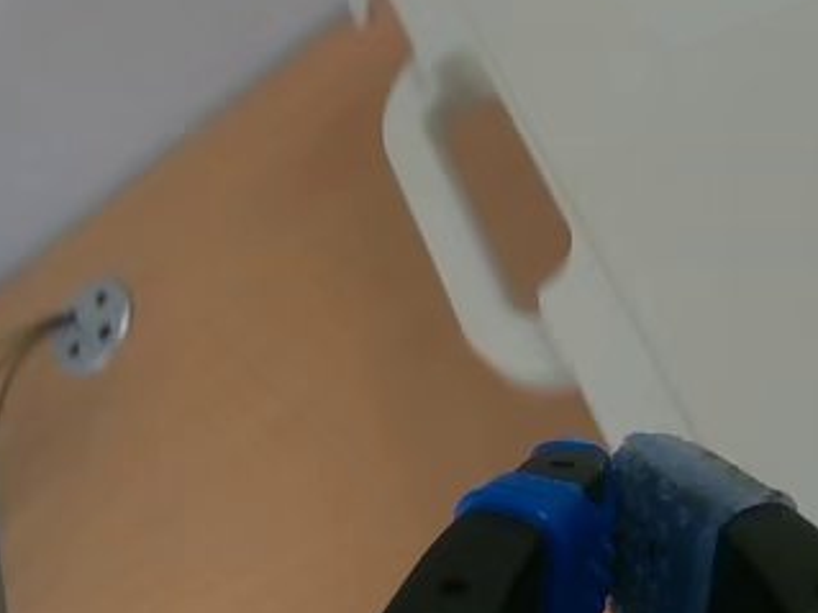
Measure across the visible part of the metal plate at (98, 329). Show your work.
Actual span ≈ 7.3 cm
Opposite edges: (70, 373), (119, 283)
Span in the image = √((119 - 70)² + (373 - 283)²) = 102 px
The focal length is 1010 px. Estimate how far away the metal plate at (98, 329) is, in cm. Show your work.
Depth = focal length · actual span / span in the image = 1010 · 7.3 / 102 = 72.3 cm
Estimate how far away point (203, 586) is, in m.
0.597
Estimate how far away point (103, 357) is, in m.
0.698
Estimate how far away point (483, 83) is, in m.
0.327
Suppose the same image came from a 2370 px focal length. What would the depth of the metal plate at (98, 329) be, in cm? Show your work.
Depth = focal length · actual span / span in the image = 2370 · 7.3 / 102 = 169.6 cm
